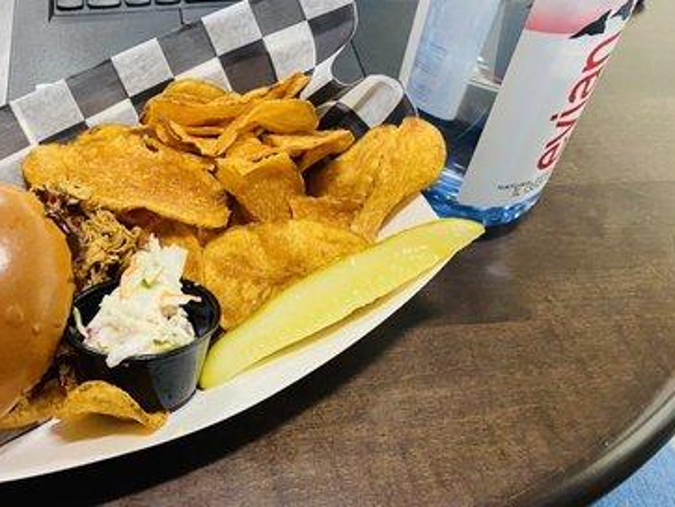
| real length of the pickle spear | 0.133 metres |
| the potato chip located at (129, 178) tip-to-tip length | 0.093 metres |
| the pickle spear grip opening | 0.023 metres |
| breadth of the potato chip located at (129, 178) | 0.037 metres |
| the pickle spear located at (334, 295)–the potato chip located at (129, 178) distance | 0.112 metres |
